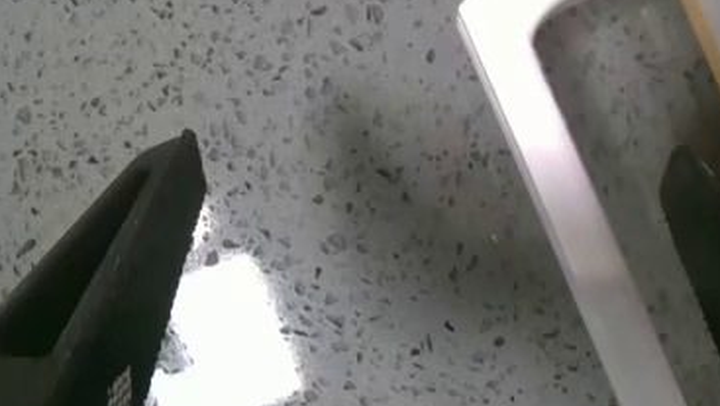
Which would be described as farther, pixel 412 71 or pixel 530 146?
pixel 412 71

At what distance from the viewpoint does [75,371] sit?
0.079 meters

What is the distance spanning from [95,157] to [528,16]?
127 mm

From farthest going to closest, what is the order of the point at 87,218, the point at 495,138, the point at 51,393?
1. the point at 495,138
2. the point at 87,218
3. the point at 51,393

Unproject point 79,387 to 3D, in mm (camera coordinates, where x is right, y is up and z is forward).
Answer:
(-34, -23, 80)

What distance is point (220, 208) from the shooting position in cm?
18.3

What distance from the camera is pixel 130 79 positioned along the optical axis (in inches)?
7.25

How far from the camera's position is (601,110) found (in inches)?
6.66

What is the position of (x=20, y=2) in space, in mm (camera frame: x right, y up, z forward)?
(-99, 58, 187)

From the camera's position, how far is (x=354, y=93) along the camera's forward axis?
177 mm

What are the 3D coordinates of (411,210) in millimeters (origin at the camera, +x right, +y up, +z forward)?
(14, -2, 176)

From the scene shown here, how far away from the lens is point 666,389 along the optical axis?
0.129 m

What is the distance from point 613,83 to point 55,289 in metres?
0.143

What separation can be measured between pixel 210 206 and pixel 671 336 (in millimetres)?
132

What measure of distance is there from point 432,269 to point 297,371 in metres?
0.048

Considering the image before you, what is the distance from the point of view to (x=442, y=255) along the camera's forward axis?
17.6 centimetres

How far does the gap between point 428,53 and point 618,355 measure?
0.300 feet

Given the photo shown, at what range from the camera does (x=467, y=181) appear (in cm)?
17.4

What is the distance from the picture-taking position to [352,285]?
7.05 inches

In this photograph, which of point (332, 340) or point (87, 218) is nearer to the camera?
point (87, 218)

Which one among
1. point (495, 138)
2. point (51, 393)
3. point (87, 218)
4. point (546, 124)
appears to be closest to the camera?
point (51, 393)

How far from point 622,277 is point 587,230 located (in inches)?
0.48

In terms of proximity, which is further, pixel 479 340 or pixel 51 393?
pixel 479 340
